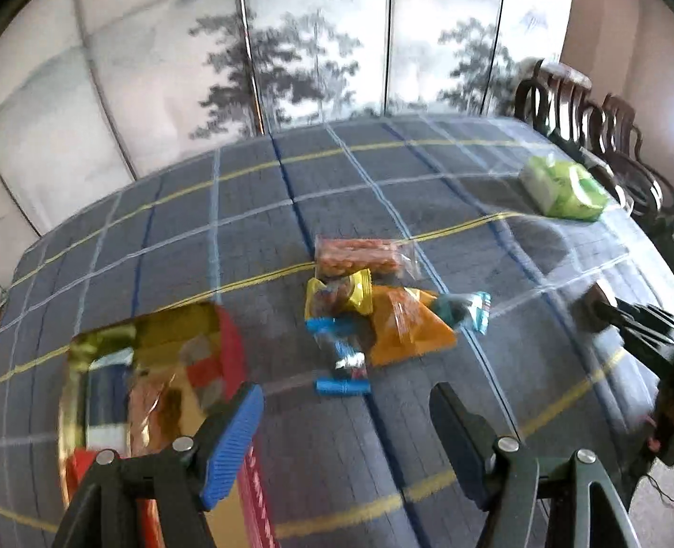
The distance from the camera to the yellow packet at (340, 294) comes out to 9.3 inches.
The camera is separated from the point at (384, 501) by 5.9 inches.
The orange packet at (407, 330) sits 8.2 inches from the camera.
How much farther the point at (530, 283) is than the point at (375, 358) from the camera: 1.9 inches.
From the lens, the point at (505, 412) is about 7.3 inches away.
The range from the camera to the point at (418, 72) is 36.3 inches.
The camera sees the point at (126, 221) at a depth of 14.4 inches.
